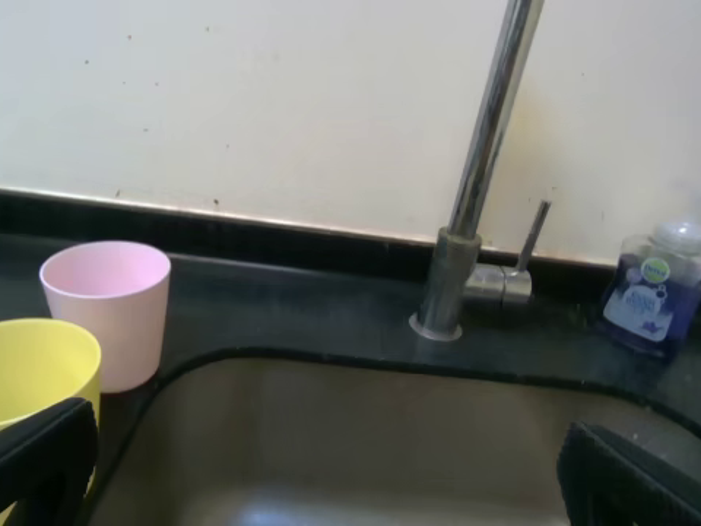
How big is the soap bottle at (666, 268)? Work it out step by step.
Real span ≈ 12.6 cm
Opposite edges: (628, 345), (689, 223)
Span in pixels = sqrt((689 - 628)^2 + (345 - 223)^2) = 136 px
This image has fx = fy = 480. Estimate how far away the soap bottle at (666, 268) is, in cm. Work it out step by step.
Depth = focal length * real span / span in pixels = 480 * 12.6 / 136 = 44.5 cm
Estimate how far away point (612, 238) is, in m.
0.52
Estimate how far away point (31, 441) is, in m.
0.08
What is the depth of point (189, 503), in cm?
39.0
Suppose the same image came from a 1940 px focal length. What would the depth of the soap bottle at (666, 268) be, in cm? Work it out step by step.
Depth = focal length * real span / span in pixels = 1940 * 12.6 / 136 = 179.7 cm
